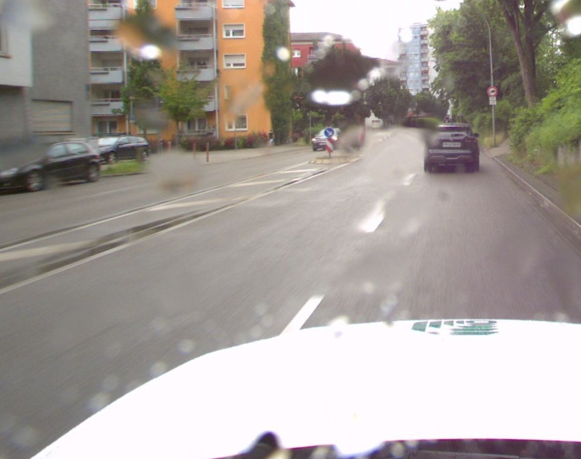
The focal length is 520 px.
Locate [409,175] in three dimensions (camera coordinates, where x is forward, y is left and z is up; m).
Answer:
(15.67, -3.61, 1.55)

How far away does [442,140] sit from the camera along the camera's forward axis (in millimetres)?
15273

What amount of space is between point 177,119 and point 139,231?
113 feet

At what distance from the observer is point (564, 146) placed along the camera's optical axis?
11189mm

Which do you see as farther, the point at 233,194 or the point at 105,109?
the point at 105,109

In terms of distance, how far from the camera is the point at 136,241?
820 cm

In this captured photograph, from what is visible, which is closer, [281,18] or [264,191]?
[264,191]

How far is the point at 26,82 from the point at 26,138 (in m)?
2.29

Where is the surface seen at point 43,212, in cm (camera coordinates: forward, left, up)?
(1195, 445, 48)

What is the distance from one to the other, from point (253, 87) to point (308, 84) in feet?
16.1

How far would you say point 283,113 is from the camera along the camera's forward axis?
5206cm

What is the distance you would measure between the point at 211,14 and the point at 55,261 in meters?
44.5

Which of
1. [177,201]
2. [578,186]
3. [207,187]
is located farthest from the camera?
[207,187]

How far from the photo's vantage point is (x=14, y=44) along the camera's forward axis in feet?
75.5

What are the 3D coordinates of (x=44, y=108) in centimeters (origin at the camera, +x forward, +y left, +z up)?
(2559, 994, 534)

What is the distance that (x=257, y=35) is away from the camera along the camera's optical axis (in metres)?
48.1

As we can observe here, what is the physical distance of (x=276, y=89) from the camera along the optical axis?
4921cm

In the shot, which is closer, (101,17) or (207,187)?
(207,187)

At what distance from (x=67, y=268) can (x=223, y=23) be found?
4584 centimetres

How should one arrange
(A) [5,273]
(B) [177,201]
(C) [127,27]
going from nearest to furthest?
1. (A) [5,273]
2. (B) [177,201]
3. (C) [127,27]

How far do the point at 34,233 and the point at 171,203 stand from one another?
276 cm

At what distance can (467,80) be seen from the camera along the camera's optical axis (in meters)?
36.5

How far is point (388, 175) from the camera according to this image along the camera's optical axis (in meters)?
15.4
